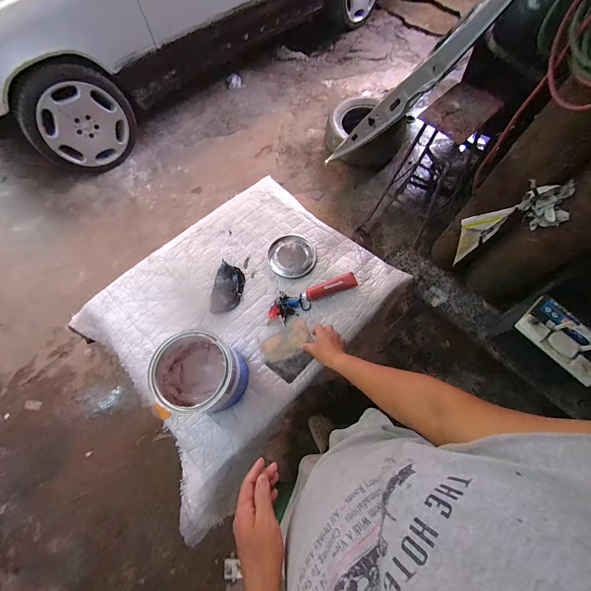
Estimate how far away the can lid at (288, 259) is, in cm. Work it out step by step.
Endpoints: (266, 257), (316, 257)
Real size ≈ 15.5 cm
Size in pixels = 316 − 266 = 50 px
Focal length ≈ 280 px
Distance = focal length × real size / size in pixels = 280 × 15.5 / 50 = 86.8 cm
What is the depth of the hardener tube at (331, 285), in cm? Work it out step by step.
Endpoints: (305, 295), (355, 278)
Real size ≈ 15.6 cm
Size in pixels = √((355 − 305)² + (295 − 278)²) = 53 px
Distance = focal length × real size / size in pixels = 280 × 15.6 / 53 = 82.4 cm
